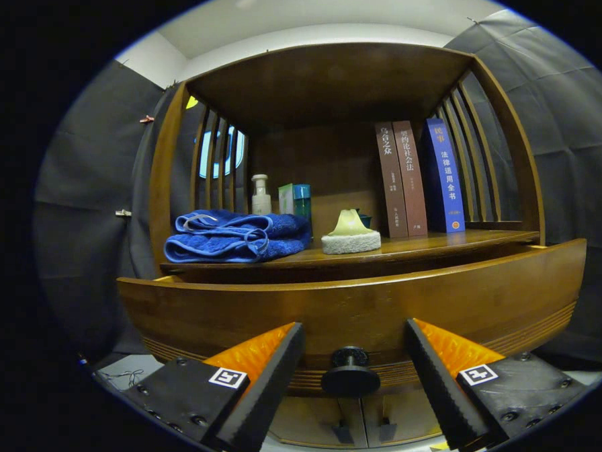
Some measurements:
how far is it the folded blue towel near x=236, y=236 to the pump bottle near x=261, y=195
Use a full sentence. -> The straight-line distance between the folded blue towel near x=236, y=236 and the pump bottle near x=261, y=195 is 25.8 cm.
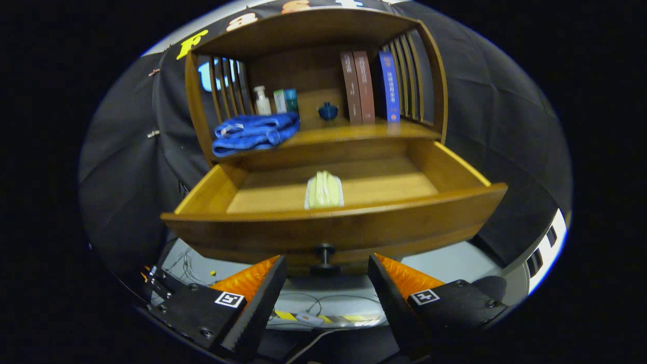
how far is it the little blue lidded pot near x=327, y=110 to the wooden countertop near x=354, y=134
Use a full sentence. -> The straight-line distance between the little blue lidded pot near x=327, y=110 and the wooden countertop near x=354, y=134 is 20.0 cm.
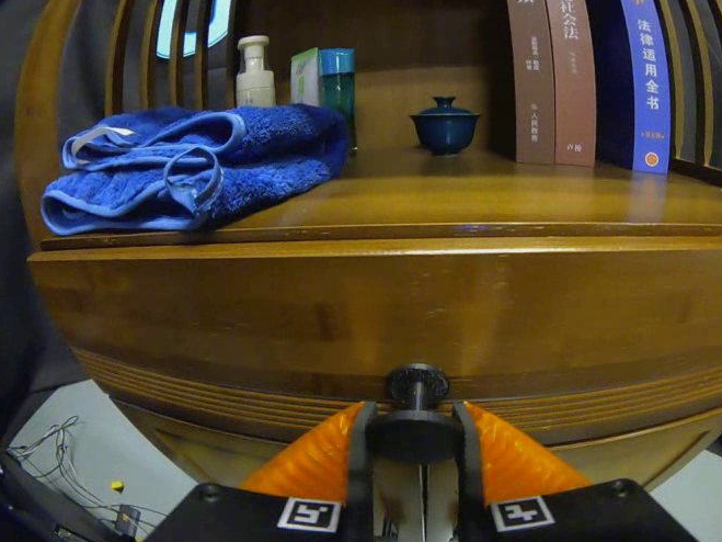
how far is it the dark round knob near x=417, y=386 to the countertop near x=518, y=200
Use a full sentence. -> The straight-line distance between the dark round knob near x=417, y=386 and the countertop near x=518, y=200 is 10.3 cm.
